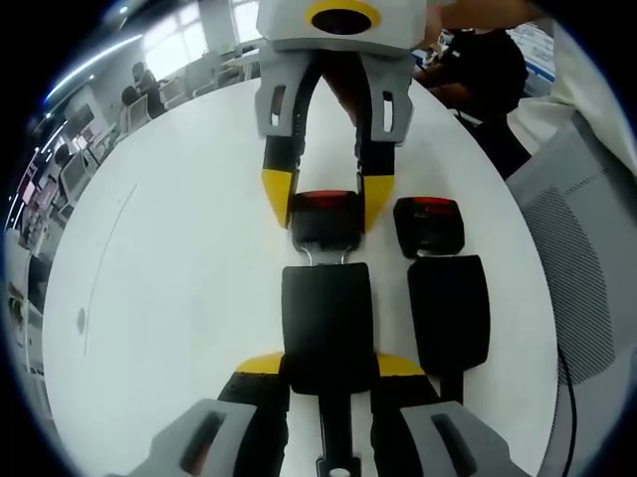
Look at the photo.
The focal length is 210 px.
### Estimate the real-world distance between the spot at pixel [345, 301] and the spot at pixel [278, 305]. Answer in a sentence.
I'd say 5.6 cm.

### I need to know: is the spot at pixel [475, 397] over 20 cm from the camera? Answer yes or no.
no

### The spot at pixel [278, 305] closer than 9 cm to the lens? Answer yes or no.
no

### what depth is the spot at pixel [344, 174] at
Tell me briefly.
19.5 cm, roughly.

### How far from the camera would you say the spot at pixel [233, 337] is? Answer in a sentence.
That's 12.9 cm.

### Find the depth of the spot at pixel [193, 355]. Answer in a sentence.
The depth is 12.2 cm.

### What depth does the camera see the spot at pixel [318, 433] at? Tell me briefly.
Maybe 10.0 cm.

### Compute the depth of the spot at pixel [345, 301] in camera coordinates. Tell me briefly.
About 10.5 cm from the camera.

